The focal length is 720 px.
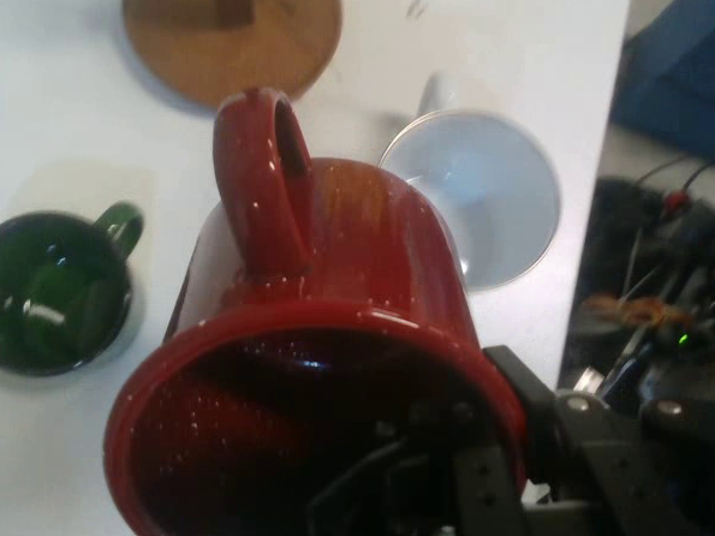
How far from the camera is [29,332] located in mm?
443

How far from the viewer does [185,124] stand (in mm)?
497

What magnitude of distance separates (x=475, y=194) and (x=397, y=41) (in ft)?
0.438

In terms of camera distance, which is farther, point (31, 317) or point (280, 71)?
point (280, 71)

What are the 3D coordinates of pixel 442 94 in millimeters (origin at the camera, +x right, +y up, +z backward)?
(52, 106, -441)

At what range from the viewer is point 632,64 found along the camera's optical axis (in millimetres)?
1151

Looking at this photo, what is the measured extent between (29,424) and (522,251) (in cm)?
32.0

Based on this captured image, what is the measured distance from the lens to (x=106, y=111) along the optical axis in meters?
0.492

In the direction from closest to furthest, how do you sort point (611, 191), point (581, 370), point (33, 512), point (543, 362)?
1. point (33, 512)
2. point (543, 362)
3. point (581, 370)
4. point (611, 191)

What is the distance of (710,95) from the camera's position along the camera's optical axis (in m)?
0.993

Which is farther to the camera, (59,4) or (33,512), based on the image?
(59,4)

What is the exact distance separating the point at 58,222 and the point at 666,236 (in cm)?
63.4

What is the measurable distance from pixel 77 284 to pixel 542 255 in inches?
11.30

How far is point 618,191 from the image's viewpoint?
957 mm

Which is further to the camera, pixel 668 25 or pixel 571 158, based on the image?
pixel 668 25

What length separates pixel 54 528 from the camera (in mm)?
443

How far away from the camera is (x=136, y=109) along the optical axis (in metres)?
0.495

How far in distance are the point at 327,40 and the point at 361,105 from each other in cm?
5.1

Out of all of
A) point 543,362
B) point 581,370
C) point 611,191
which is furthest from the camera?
point 611,191

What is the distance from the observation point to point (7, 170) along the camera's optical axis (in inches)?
18.74

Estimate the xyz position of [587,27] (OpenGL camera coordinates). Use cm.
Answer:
(17.2, 18.1, -55.0)

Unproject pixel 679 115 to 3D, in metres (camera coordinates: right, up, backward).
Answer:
(0.472, 0.224, -1.079)

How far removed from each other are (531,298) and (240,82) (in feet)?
0.819
